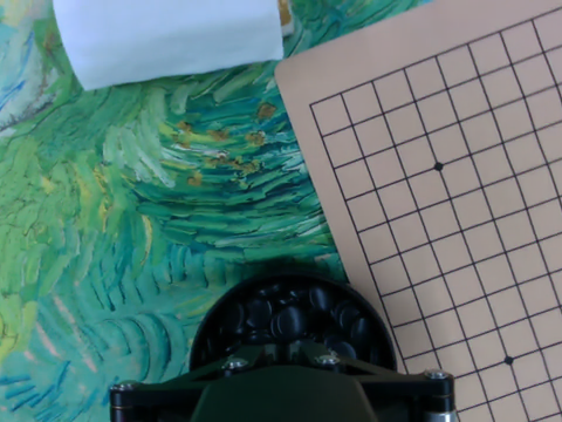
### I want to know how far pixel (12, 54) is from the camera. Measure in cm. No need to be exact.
38 cm

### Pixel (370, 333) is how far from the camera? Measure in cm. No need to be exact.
33 cm

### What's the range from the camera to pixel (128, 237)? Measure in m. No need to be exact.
0.38 m

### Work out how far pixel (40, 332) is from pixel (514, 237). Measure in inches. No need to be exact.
14 in

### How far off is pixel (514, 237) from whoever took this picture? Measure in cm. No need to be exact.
36 cm

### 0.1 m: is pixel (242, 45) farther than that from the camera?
yes

